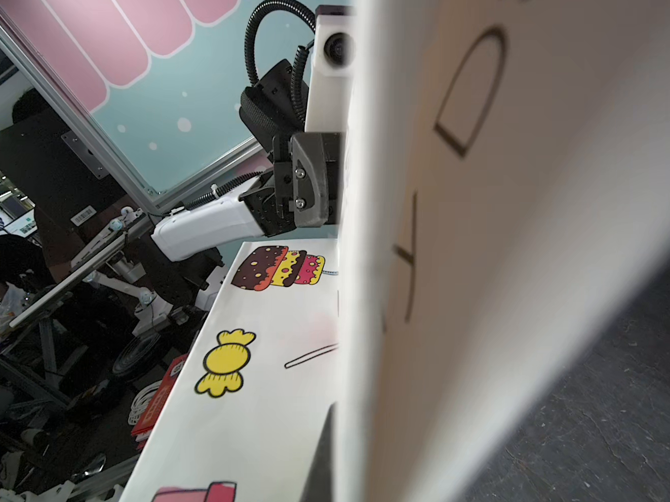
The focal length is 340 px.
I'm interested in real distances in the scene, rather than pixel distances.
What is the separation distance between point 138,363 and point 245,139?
4.317 feet

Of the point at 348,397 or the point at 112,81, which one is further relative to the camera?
the point at 112,81

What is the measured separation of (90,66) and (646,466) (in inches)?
39.74

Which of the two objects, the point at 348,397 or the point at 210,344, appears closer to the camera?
the point at 348,397

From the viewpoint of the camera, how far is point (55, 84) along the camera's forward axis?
65.9cm

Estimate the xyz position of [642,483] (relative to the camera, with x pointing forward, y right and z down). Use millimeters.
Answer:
(351, 324, 226)

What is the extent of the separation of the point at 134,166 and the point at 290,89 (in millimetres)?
578

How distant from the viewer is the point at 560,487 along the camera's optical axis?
386 millimetres

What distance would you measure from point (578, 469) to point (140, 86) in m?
0.899

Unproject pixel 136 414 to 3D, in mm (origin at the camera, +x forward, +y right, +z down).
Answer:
(955, -529, 407)

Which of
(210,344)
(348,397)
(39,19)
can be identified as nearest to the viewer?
(348,397)

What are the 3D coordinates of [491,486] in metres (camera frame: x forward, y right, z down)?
(0.422, 0.194, 0.270)

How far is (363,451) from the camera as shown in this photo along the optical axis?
0.075 metres

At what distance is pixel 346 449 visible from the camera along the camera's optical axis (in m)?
0.077

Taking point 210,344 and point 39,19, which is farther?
point 39,19

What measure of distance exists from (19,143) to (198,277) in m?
0.577

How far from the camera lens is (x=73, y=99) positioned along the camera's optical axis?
0.679m

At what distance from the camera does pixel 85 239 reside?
833mm

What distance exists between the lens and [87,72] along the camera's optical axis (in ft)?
2.164

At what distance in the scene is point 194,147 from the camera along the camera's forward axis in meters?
0.732

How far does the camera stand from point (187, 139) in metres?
0.725

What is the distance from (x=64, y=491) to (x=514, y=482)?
981 millimetres

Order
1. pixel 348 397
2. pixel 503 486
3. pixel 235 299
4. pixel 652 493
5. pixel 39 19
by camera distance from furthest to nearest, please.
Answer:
pixel 39 19 > pixel 503 486 > pixel 652 493 > pixel 235 299 > pixel 348 397
